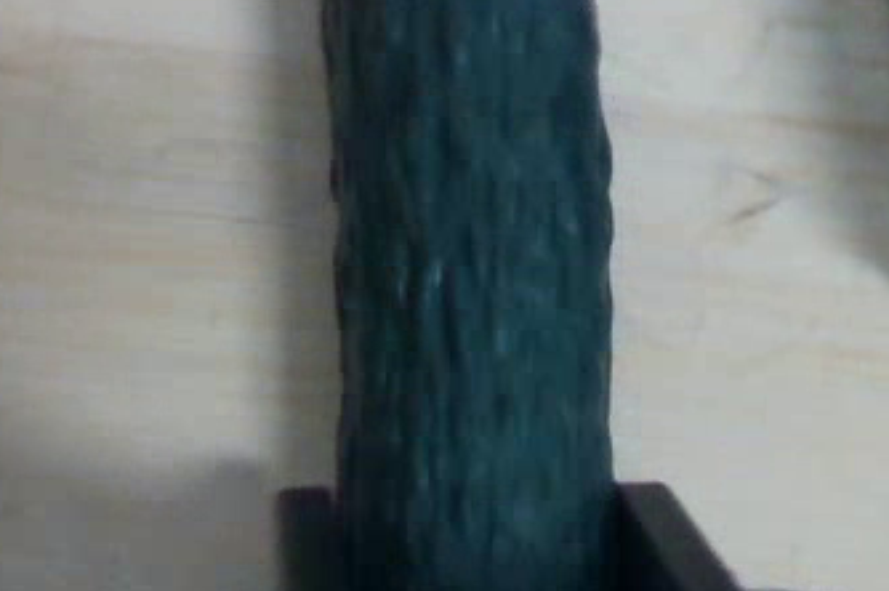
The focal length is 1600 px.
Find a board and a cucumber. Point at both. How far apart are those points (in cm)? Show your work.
Board: pixel (59, 288), depth: about 22.2 cm
Cucumber: pixel (469, 368), depth: about 17.9 cm
Gap across the image: about 5.1 cm
Depth gap = 22.2 - 17.9 = 4.3 cm
Straight-line distance = sqrt(gap across the image^2 + depth gap^2) = sqrt(5.1^2 + 4.3^2) = 6.7 cm
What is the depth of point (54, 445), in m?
0.219
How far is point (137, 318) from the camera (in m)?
0.222
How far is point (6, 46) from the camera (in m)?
0.225
